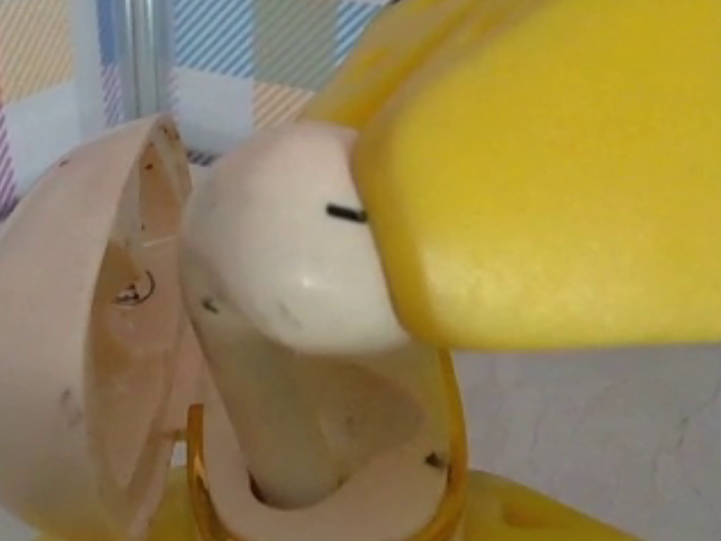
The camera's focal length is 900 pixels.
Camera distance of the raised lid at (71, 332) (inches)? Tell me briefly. Roughly 2.4in.
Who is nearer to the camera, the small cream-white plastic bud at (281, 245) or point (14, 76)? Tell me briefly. Pretty sure it's the small cream-white plastic bud at (281, 245).
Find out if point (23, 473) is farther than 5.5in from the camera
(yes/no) No
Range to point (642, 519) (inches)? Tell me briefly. 18.6in.
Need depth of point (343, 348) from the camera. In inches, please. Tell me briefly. 2.3in or so.
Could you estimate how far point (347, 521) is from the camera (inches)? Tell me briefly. Estimated at 2.6in.
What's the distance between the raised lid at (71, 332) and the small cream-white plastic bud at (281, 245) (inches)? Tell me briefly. Close to 0.7in.
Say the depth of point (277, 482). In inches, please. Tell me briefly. Maybe 2.7in.
